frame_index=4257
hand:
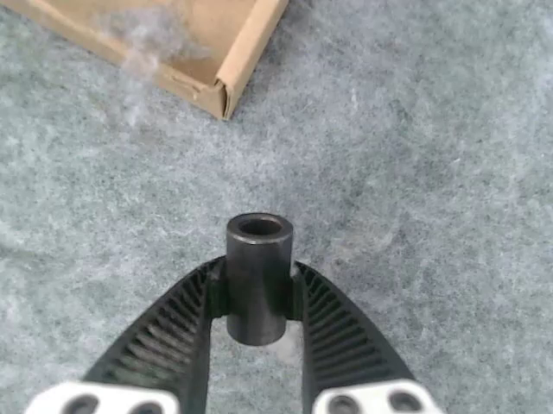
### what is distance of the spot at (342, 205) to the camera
15.3 centimetres

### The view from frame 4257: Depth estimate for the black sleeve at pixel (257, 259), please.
11.0 centimetres

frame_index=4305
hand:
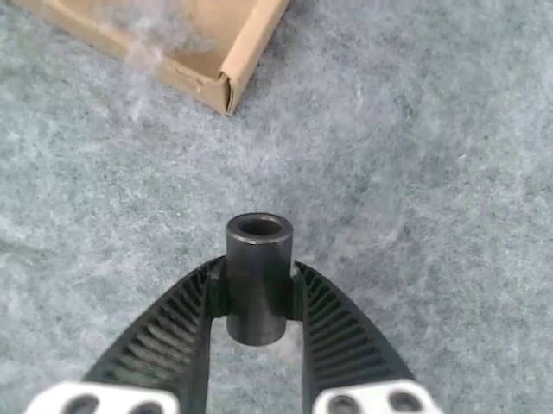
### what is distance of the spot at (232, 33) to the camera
15.0 centimetres

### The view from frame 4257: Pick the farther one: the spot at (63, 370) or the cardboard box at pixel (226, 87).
The spot at (63, 370)

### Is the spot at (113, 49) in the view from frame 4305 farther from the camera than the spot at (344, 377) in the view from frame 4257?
Yep

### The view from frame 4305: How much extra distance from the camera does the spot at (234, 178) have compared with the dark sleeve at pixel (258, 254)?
3.9 centimetres

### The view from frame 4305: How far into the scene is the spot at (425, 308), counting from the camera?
15.2 centimetres

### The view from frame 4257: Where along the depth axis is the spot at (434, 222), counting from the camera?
15.6 centimetres

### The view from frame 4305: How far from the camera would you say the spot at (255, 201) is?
14.8 centimetres

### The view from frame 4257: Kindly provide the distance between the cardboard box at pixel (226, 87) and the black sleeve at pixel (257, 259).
5.1 centimetres

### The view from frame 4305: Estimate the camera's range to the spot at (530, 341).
15.6 centimetres

